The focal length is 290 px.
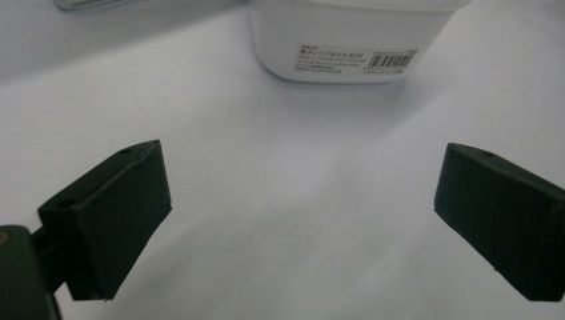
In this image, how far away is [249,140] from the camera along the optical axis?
14.9 cm

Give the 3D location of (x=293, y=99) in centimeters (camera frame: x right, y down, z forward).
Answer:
(0.7, -3.5, 16.9)

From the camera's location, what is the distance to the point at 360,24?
0.452ft

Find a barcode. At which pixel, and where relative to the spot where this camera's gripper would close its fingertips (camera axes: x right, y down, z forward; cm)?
(391, 62), offset (5.1, -6.1, 4.9)

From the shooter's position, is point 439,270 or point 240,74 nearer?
point 439,270

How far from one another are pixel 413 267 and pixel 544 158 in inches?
4.78

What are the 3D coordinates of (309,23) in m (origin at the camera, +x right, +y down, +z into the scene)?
(0.014, -0.065, 0.136)

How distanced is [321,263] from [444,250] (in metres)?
0.06

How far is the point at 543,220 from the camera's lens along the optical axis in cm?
6.2

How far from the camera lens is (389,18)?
13.7 centimetres

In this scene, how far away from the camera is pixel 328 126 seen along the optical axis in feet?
0.53

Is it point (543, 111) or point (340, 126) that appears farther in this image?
point (543, 111)

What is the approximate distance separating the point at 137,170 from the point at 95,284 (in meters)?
0.03

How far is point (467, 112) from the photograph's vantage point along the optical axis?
0.18 metres

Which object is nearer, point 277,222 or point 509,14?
point 277,222

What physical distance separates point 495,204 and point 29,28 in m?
0.24

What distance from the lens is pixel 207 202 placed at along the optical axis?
0.423 feet

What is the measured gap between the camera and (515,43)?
9.36 inches
